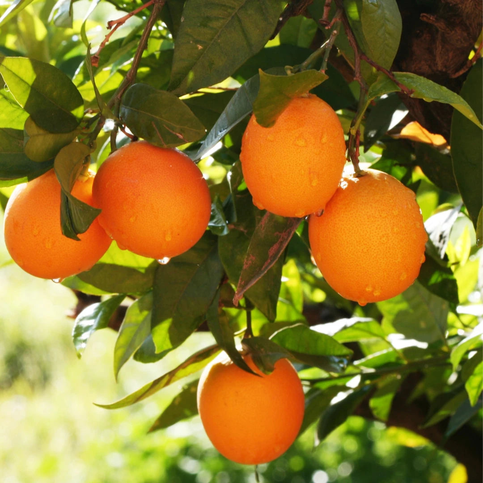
the twig at x=387, y=74 physical width (millimetres) ... 3
width (the dark green leaf at x=185, y=293) (millimetres) ... 42
closest to lens, the twig at x=387, y=74 or the green leaf at x=239, y=252 ... twig
width (the orange at x=369, y=237) (millimetres) ... 75
